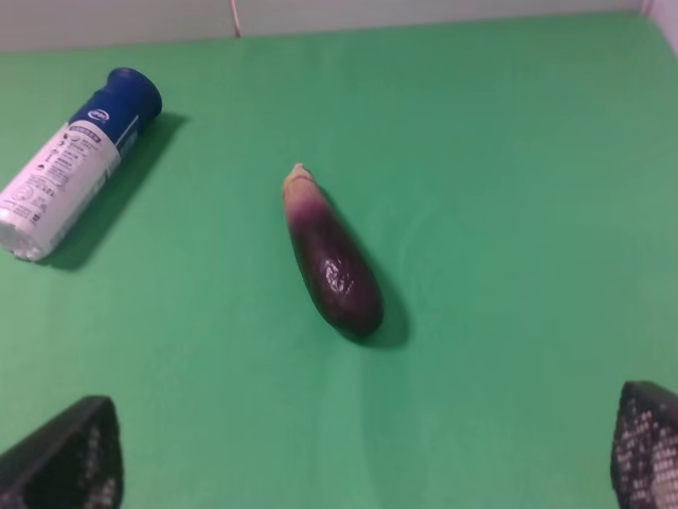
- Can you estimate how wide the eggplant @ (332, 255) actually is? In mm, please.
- 40mm
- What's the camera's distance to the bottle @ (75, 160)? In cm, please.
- 46.0cm
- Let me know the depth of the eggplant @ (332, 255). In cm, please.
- 40.1cm
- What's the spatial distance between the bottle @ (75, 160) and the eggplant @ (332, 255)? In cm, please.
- 20.4cm
